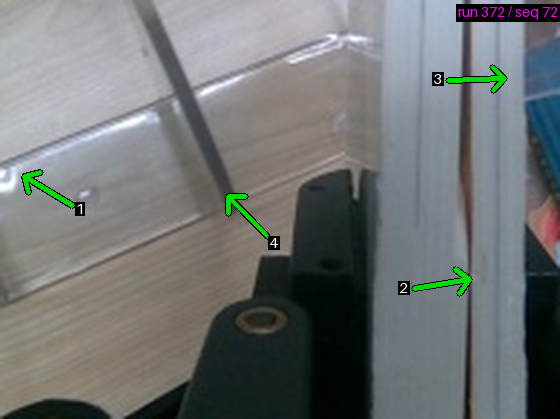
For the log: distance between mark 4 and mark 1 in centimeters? About 7.2 centimeters.
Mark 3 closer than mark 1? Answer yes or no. Yes
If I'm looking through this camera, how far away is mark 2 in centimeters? 6.9 centimeters or so.
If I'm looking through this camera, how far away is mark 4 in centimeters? Roughly 24.0 centimeters.
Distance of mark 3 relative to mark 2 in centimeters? Approximately 2.4 centimeters.
